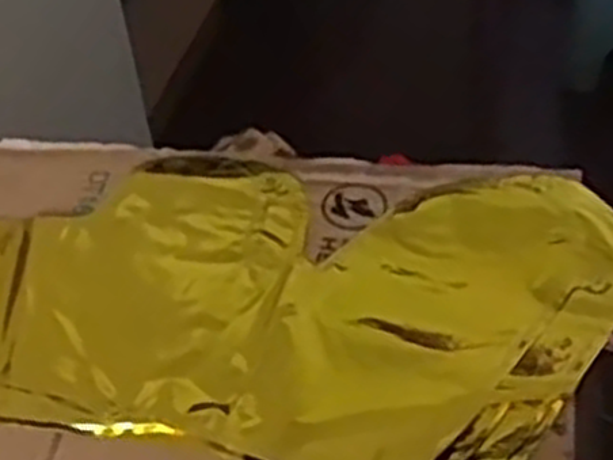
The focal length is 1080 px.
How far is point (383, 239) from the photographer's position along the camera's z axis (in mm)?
614

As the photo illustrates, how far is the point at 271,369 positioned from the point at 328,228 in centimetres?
10.8

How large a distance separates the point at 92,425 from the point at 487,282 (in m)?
0.221

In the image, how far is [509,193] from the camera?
0.639 metres

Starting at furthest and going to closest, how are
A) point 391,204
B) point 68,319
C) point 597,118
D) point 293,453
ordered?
point 597,118, point 391,204, point 68,319, point 293,453

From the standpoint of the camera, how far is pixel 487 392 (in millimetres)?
532

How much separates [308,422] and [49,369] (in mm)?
138

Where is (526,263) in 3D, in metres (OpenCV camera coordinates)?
(0.120, 0.019, 0.596)

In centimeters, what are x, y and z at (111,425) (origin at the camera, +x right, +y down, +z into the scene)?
(-9.5, 9.5, 51.9)

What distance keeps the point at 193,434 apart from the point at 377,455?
0.089 metres

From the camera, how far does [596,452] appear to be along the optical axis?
2.729ft

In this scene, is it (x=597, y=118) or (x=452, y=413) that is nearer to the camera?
(x=452, y=413)

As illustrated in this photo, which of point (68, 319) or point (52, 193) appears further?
point (52, 193)

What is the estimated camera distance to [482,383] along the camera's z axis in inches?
21.19

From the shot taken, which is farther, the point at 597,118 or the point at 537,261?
the point at 597,118

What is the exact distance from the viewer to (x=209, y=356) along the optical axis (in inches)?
21.61

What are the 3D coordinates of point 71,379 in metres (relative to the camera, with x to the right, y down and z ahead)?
(-0.120, 0.076, 0.546)

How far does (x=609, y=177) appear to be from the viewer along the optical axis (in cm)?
208.7

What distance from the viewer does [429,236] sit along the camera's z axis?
61.6 centimetres

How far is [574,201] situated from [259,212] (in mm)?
180

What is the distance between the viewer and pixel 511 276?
0.589 m

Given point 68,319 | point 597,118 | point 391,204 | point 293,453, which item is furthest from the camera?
point 597,118

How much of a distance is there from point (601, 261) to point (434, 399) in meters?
0.128
